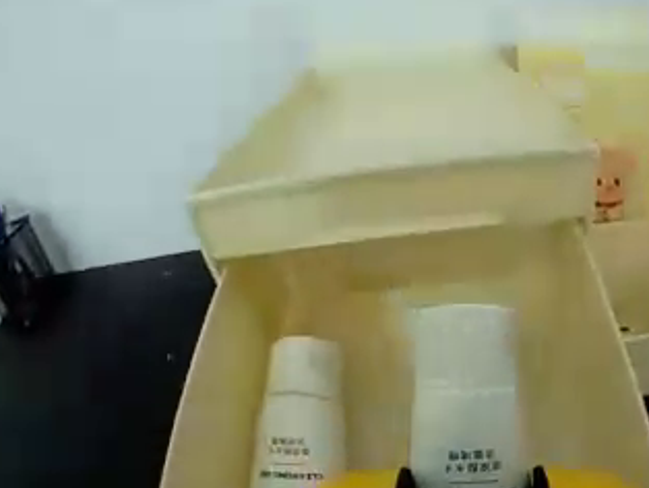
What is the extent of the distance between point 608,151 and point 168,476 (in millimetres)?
266

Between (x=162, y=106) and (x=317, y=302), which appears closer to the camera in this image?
(x=317, y=302)

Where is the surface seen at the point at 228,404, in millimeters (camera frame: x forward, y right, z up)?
(136, -34, -51)

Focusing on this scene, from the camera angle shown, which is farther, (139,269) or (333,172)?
(139,269)

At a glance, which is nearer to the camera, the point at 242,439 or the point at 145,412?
the point at 242,439

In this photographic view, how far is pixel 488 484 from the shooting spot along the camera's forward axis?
0.293ft

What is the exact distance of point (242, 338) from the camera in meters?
0.15

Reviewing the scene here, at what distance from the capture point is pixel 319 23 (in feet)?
0.97

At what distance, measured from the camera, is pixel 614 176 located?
217 millimetres

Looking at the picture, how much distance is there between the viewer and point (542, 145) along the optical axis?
0.12 meters

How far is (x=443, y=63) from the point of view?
0.25 meters

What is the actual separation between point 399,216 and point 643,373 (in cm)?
14.9

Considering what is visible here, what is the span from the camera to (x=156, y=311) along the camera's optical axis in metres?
0.36

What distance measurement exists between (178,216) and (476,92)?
0.31 metres

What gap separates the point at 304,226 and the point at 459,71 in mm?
141

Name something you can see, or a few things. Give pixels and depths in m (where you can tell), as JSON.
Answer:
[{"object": "open drawer", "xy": [201, 395], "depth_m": 0.127}, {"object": "cream organizer", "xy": [408, 129], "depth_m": 0.154}, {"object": "pen cup", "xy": [5, 265]}, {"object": "white bottle", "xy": [468, 416], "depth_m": 0.099}, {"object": "black desk", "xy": [58, 377]}]

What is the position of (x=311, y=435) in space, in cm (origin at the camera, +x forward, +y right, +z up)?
(13.4, -0.7, -6.1)

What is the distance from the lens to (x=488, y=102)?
0.16m
